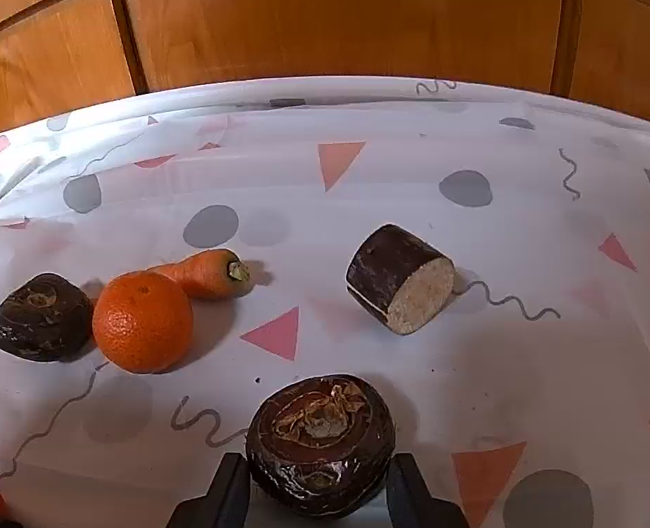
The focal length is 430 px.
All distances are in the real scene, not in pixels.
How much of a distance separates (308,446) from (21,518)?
108 millimetres

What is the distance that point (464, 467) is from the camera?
118 millimetres

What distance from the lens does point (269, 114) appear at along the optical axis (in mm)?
332

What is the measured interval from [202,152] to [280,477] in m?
0.192

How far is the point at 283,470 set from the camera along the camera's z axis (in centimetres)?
10.3

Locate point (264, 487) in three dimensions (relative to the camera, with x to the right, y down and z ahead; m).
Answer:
(-0.017, 0.062, 0.107)

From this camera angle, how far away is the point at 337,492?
100mm

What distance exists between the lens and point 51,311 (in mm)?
152

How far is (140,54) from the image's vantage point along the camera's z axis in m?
0.349

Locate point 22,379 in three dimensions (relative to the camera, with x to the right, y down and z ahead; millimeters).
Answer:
(-134, 44, 150)

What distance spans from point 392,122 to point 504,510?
273mm

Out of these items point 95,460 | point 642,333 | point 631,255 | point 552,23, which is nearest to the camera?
point 95,460

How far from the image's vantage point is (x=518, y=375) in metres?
0.144

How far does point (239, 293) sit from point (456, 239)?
0.106 meters

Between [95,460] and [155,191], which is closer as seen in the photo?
[95,460]

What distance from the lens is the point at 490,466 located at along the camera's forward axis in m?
0.117

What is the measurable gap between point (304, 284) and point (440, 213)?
84mm

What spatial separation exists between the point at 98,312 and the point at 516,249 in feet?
0.618

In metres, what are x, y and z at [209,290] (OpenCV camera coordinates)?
(-0.048, 0.010, 0.174)

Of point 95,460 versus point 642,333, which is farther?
point 642,333

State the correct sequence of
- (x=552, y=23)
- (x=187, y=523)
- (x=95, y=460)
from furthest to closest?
(x=552, y=23), (x=95, y=460), (x=187, y=523)

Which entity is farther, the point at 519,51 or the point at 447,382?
the point at 519,51

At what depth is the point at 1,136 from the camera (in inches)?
13.76
